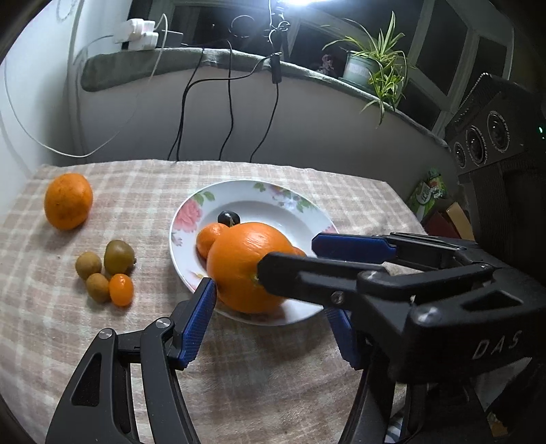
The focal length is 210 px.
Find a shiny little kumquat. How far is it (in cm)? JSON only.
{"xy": [120, 289], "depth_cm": 13.5}
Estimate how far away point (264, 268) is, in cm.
9.0
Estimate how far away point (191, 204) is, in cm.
21.0
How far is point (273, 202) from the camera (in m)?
0.260
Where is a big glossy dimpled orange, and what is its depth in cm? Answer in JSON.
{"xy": [239, 263], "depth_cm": 11.5}
